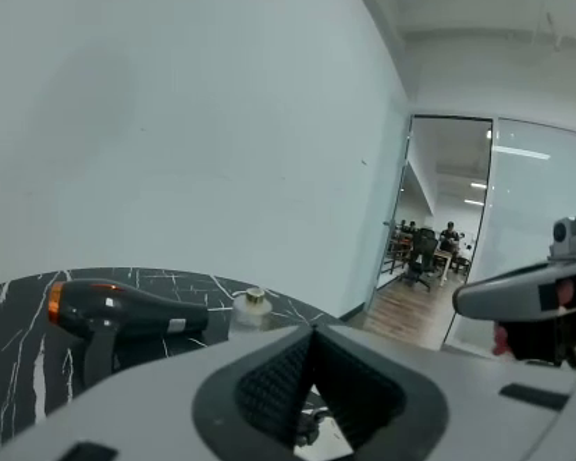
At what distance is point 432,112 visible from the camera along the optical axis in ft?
5.669

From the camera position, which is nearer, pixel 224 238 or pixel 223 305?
pixel 223 305

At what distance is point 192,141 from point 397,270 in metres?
4.096

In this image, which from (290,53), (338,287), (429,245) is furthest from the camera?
(429,245)

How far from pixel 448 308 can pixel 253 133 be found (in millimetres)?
3325

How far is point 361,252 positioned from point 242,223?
1.201 meters

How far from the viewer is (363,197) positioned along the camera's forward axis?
1486mm

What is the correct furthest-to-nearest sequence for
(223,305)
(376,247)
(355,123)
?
(376,247) → (355,123) → (223,305)

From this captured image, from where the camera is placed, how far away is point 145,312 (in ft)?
0.842

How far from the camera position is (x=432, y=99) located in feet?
5.644

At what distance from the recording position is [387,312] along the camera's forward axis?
84.52 inches

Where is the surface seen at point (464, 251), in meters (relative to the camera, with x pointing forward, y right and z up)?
(3.028, 3.149, -0.397)

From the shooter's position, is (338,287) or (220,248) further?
(338,287)

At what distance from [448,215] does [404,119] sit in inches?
92.70

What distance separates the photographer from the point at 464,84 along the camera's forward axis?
1.474 metres

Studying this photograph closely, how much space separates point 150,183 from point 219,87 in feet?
1.185

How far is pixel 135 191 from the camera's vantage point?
491mm

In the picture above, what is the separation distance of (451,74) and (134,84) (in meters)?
2.759

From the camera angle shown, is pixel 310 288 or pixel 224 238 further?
pixel 310 288

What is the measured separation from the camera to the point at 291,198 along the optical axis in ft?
3.063

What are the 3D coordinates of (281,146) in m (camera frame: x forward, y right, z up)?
(0.823, -0.029, 0.341)

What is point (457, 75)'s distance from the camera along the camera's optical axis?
1508 mm

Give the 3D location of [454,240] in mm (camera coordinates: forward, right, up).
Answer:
(3129, 2994, -192)
